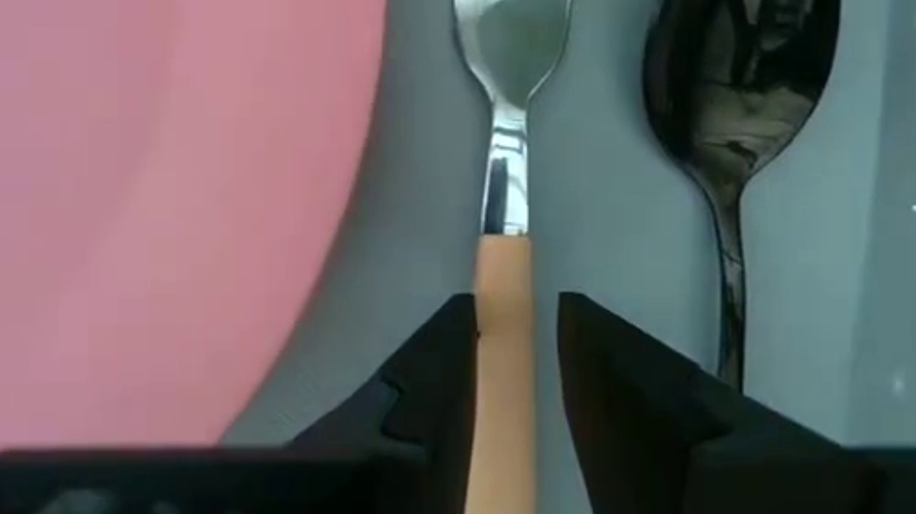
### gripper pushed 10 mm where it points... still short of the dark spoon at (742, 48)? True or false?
true

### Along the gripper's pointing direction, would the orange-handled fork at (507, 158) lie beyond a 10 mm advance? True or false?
true

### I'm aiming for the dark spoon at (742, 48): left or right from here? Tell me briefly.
Going by the photo, right.

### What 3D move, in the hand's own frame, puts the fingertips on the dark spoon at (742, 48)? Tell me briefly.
Shift 43 mm right, 45 mm up and 25 mm forward.

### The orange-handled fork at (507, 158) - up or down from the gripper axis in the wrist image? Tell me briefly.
Needs to go up.

